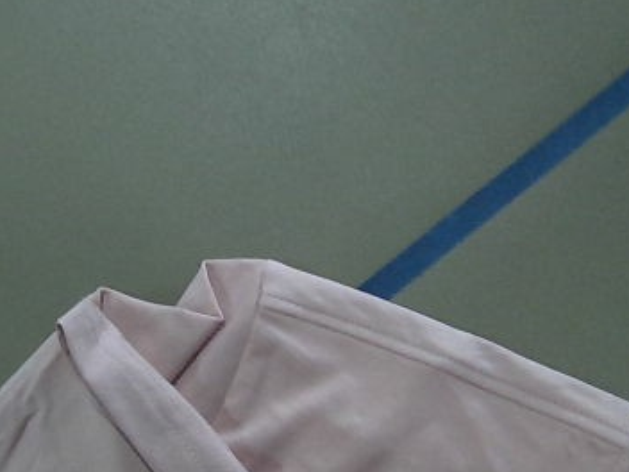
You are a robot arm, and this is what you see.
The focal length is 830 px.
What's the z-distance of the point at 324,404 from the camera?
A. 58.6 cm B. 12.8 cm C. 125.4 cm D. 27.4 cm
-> D
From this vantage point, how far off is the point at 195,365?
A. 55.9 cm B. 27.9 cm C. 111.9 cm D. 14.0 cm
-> B
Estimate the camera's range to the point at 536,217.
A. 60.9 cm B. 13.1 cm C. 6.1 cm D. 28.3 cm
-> D
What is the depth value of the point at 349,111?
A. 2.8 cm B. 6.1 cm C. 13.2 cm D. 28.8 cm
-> D
